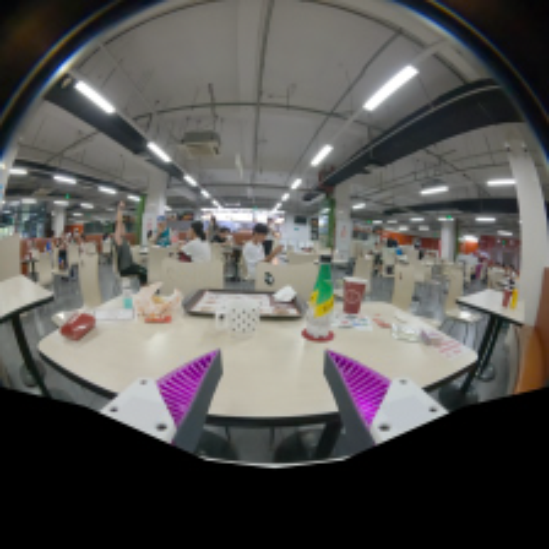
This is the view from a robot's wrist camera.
Prompt: Depth of the beige table seen at <270, 368> from the viewer? [metres]
Response: About 0.39 m

Prompt: What depth would a depth sensor at the camera report for the surface at <302, 236>? [metres]
Response: About 7.78 m

Prompt: Tell me the distance between the camera and the surface at <246, 111>. [metres]
Response: About 3.25 m

Prompt: Range to the white dotted cup seen at <241, 314>? [metres]
Response: About 0.51 m

Prompt: Which one is less deep in the scene, the pinkish cup seen at <354, 295> or the bowl seen at <160, 307>?
Response: The bowl

Prompt: Farther one, the surface at <126, 253> or the surface at <185, 162>?
Response: The surface at <185, 162>

Prompt: camera distance: the surface at <349, 229> less than the surface at <368, 336>?
Response: No

Prompt: Camera distance of the surface at <295, 91>? [metres]
Response: About 2.56 m

